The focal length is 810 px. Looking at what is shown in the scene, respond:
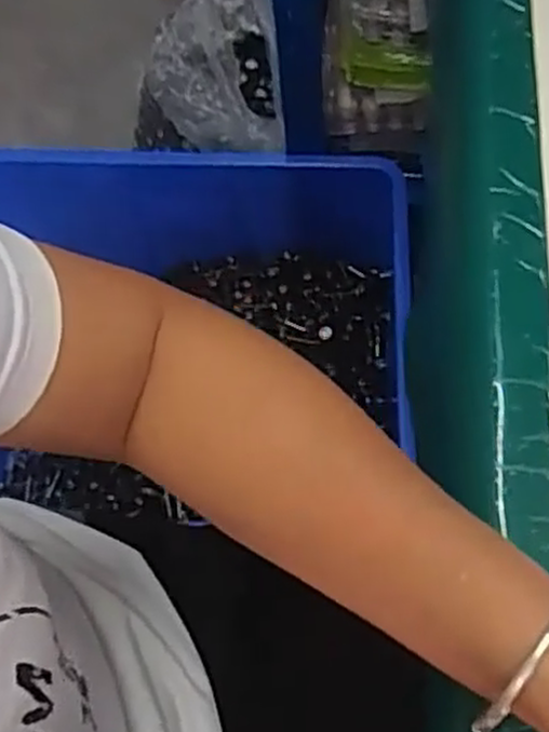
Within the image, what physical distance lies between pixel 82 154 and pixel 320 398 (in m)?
0.833

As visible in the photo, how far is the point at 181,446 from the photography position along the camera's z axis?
12.72 inches

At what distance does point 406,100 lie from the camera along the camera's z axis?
92.7 centimetres

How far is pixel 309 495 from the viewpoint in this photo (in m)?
0.296

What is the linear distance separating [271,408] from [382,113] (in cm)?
73.4

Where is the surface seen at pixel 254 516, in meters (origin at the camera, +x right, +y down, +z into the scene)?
(-0.006, 0.057, 0.311)

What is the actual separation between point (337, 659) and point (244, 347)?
31.4cm

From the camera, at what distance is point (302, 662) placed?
559 millimetres

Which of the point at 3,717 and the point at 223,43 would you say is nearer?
the point at 3,717

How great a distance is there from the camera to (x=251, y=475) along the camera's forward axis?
30.9 cm

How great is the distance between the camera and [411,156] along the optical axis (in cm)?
103.0

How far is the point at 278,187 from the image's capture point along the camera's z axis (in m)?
1.054

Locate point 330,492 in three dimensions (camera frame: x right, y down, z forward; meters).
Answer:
(0.021, 0.046, 0.294)

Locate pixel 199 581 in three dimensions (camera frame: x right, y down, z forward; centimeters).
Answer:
(-4.8, 14.6, 56.6)

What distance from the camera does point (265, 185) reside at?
3.456ft

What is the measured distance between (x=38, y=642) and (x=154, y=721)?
0.521 ft

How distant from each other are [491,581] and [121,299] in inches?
6.83

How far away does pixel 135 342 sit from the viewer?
0.318m

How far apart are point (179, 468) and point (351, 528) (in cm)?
7.8
